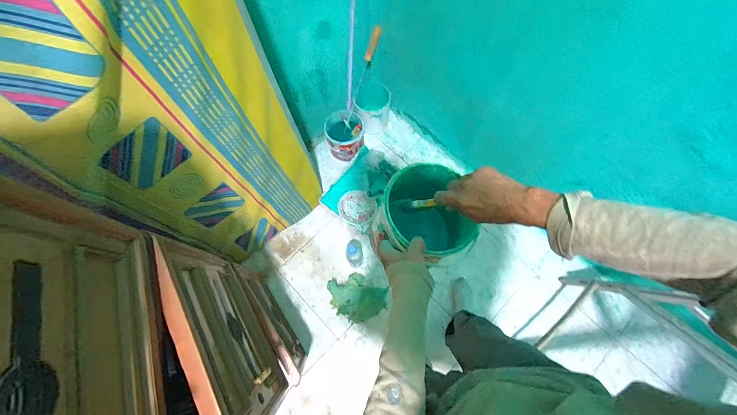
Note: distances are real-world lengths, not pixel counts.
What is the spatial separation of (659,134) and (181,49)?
119.4 centimetres

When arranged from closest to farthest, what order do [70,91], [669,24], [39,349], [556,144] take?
[39,349]
[70,91]
[669,24]
[556,144]

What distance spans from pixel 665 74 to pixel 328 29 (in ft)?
3.56

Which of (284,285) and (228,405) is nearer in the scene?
(228,405)

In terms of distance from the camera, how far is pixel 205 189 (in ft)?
3.20

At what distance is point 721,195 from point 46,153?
1.54 metres

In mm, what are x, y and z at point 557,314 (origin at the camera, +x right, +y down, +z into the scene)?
(808, 458, 1337)

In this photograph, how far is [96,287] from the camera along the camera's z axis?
39.6cm

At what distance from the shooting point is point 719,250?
0.860 feet

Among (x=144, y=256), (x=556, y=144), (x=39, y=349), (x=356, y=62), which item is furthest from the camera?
(x=356, y=62)

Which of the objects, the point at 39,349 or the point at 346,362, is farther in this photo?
the point at 346,362

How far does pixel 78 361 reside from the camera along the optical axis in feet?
1.11

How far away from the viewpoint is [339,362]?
1298 mm

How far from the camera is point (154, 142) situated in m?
0.76

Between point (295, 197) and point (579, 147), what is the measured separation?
3.501ft

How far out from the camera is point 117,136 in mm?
689

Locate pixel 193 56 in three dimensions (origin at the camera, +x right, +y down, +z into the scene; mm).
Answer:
(-377, -326, 675)

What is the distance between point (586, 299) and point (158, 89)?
5.428ft

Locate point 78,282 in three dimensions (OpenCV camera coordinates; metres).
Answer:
(-0.339, 0.088, 0.366)

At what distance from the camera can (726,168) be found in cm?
77.0

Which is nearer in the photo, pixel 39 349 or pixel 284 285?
pixel 39 349

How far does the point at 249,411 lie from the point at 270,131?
29.00 inches

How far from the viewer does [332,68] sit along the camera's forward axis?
1.39 meters
